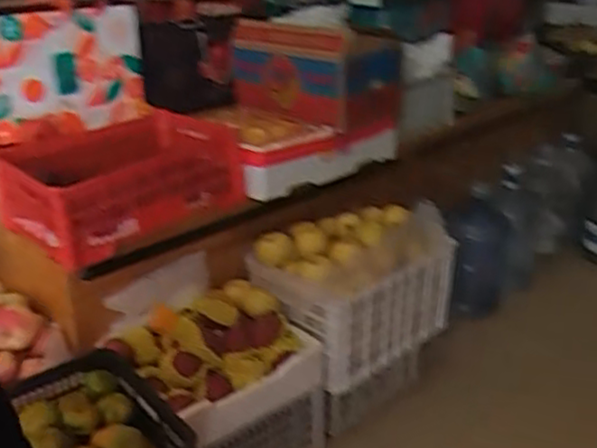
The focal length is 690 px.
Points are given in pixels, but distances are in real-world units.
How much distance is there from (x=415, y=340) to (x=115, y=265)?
3.018 ft

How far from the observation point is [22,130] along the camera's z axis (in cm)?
181.2

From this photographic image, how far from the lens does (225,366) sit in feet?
5.271

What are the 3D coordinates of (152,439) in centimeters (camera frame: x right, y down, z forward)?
(-27.9, 41.1, 131.7)

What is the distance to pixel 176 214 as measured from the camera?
1665 millimetres

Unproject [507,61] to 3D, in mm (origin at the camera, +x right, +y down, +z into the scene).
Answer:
(789, -613, 2636)

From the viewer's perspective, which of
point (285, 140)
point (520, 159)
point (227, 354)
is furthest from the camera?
point (520, 159)

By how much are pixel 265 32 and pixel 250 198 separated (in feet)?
1.584

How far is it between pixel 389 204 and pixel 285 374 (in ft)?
2.244

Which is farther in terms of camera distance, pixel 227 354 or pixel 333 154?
pixel 333 154

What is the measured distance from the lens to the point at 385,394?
79.70 inches

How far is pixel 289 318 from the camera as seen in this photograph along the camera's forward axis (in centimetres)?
178.0

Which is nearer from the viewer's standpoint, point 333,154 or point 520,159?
point 333,154

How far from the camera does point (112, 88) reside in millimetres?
1922

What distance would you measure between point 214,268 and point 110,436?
24.11 inches

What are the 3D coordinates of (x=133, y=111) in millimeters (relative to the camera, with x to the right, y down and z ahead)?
(-463, -315, 1933)

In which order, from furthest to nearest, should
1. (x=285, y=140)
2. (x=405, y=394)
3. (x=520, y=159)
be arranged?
(x=520, y=159)
(x=405, y=394)
(x=285, y=140)

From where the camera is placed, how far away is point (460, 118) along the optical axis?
8.214ft

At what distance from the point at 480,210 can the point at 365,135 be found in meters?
0.739

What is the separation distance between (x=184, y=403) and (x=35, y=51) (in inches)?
38.13

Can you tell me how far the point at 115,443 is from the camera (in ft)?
4.298

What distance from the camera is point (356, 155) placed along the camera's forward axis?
193.6cm

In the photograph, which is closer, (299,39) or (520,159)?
(299,39)
